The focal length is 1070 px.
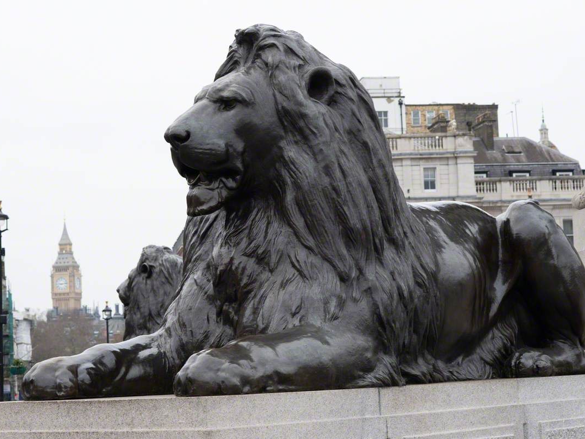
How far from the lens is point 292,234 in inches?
195

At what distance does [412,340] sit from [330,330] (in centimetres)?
73

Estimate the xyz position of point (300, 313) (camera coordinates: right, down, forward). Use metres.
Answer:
(0.04, 0.42, 4.81)

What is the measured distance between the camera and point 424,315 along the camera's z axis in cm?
539

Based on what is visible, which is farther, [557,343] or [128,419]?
[557,343]

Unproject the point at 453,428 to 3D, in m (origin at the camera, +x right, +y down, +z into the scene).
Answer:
(0.74, 0.96, 4.95)

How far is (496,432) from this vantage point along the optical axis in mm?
5150

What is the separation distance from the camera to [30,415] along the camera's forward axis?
176 inches

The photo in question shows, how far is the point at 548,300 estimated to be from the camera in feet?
20.2

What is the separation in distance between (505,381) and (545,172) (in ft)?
191

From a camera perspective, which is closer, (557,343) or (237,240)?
(237,240)

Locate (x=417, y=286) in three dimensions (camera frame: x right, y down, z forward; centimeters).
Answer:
(62, 34, 536)

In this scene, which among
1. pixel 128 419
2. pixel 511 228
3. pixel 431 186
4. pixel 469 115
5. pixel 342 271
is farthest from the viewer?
pixel 469 115

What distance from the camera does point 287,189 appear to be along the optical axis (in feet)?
16.3

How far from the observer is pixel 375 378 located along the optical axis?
4846 millimetres

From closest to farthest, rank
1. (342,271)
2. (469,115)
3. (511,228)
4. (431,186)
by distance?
(342,271) → (511,228) → (431,186) → (469,115)

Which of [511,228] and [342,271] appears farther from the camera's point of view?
[511,228]

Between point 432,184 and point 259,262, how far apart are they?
164 ft

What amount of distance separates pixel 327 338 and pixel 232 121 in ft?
3.51

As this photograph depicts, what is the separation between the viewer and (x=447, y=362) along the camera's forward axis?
5.73 meters

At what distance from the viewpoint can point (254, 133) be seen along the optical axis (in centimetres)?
494

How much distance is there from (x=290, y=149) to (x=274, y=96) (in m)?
0.26

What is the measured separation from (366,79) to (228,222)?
58167mm
